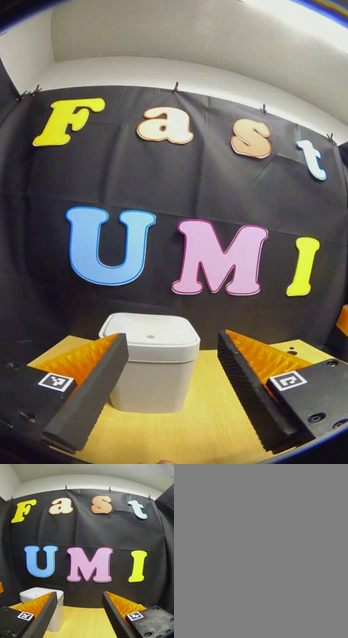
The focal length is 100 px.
### Find the distance between the surface at (154, 550) and the bin located at (56, 617). Roughly is fine. Answer in a sentence.
That's roughly 98 centimeters.

### distance camera the surface at (112, 526)
Roughly is fine. Tell me briefly.
Approximately 78 centimeters.

### How far apart, point to point, are the surface at (112, 526) and the surface at (56, 511)? Roughly is fine. Tell me briefly.
~54 centimeters

### Depth-wise, the surface at (132, 515) or the bin located at (56, 617): which comes first? Answer in a sentence.
The nearer one is the bin located at (56, 617).

### Please tell me the depth of the surface at (56, 511) as seen from the camera. Roughly is fine. Answer in a sentence.
I'd estimate 80 centimeters.

### What is the distance between the surface at (132, 515) and the surface at (156, 534), measured point to point? Roughly is fine. Tell me briefly.
Approximately 33 centimeters.

### What depth would a depth sensor at the camera report for the surface at (156, 534)? Roughly is fine. Answer in a sentence.
I'd say 76 centimeters.

### distance from the surface at (48, 491) to the surface at (93, 503)? Roughly is fine. Tell me briefly.
Approximately 53 centimeters.

